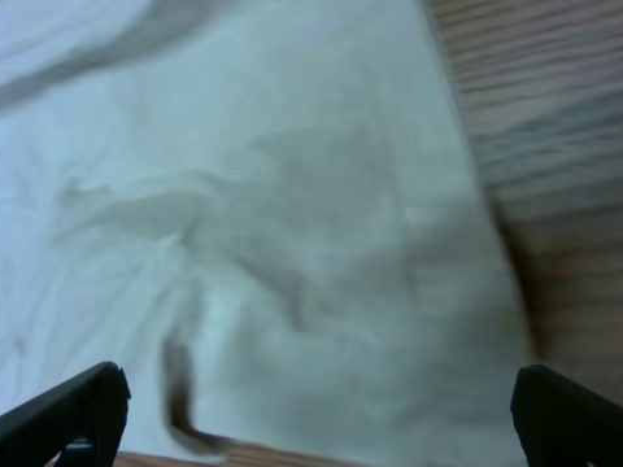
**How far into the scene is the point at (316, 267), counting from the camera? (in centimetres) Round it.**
19 cm

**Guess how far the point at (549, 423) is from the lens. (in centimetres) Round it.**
8 cm

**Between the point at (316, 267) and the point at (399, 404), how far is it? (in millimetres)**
66 mm

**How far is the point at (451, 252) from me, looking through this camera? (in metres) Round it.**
0.16 m

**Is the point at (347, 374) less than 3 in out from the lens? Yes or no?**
no

